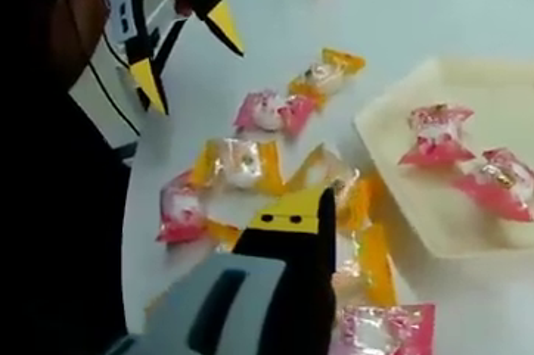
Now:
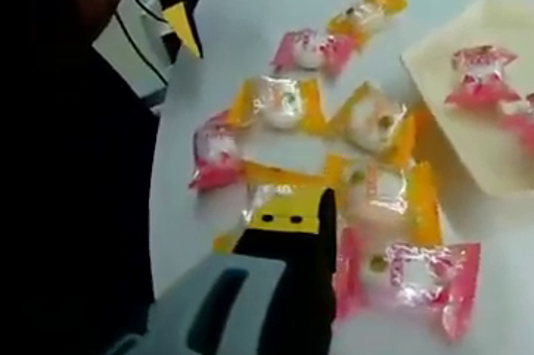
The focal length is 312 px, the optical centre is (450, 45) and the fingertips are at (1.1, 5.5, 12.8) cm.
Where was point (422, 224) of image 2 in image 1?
[374, 286]
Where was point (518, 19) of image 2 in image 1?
[475, 74]
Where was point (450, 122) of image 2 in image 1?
[403, 185]
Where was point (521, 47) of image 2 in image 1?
[476, 103]
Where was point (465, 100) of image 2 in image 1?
[419, 161]
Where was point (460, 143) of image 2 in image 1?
[411, 207]
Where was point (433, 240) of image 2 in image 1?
[386, 301]
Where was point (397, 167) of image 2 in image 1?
[349, 229]
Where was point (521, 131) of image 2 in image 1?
[474, 192]
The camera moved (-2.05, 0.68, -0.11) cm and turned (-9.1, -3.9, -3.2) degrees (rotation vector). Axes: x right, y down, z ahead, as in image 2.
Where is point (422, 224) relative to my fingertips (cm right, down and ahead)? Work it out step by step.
Match in image 1: (374, 286)
Lens distortion: too large to triangulate
Estimated depth ≈ 13.6 cm
Right of the camera ≈ -1.4 cm
Down from the camera ≈ 8.9 cm
From the fingertips = (right, down, depth) − fingertips = (-1.4, 8.9, 13.6) − (1.1, 5.5, 12.8) = (-2.5, 3.4, 0.8) cm
Would closing now pinch that exact spot? no
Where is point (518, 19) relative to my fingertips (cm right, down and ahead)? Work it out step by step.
Match in image 1: (475, 74)
Lens distortion: small
Without the rotation = (475, 74) rotated by (9.1, 3.9, 3.2) degrees = (496, 26)
Shift in x = 496 − 518 = -22 px
Pixels from centre = 496 − 450 = 46 px
Depth = (focal length × move right − pixels from centre × move ahead) ÷ shift = (312 × (-2.05) − 46 × (-0.11)) ÷ (-22) = (-639.6 − (-5.06)) ÷ (-22) = -634.54 ÷ (-22) = 28.8 cm
Right of the camera = (x − centre x) × depth ÷ focal length = (518 − 450) × 28.8 ÷ 312 = 6.3 cm
Down from the camera = (y − centre y) × depth ÷ focal length = (19 − 45) × 28.8 ÷ 312 = -2.4 cm
From the fingertips = (right, down, depth) − fingertips = (6.3, -2.4, 28.8) − (1.1, 5.5, 12.8) = (5.2, -7.9, 16.0) cm
Would closing now pinch that exact spot? no
